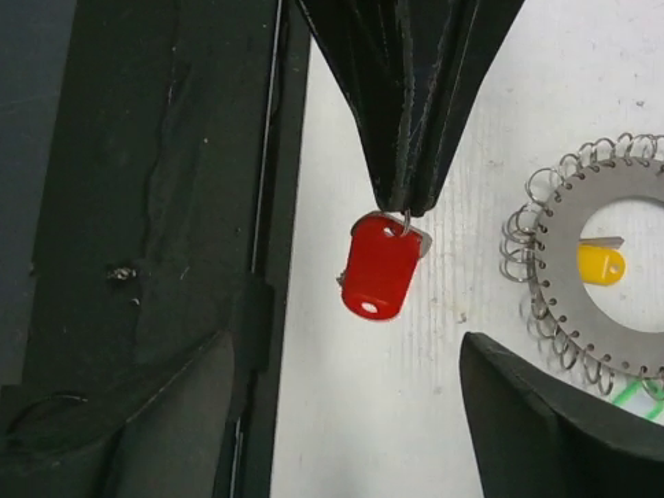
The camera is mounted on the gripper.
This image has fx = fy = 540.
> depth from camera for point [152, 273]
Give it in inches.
Around 13 in.
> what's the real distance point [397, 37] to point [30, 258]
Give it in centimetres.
They're about 29 cm apart.
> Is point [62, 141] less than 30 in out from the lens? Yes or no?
Yes.
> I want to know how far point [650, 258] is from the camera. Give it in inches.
13 in from the camera.
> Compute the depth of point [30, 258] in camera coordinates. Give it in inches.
It's roughly 13 in from the lens.
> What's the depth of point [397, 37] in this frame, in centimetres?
12 cm.
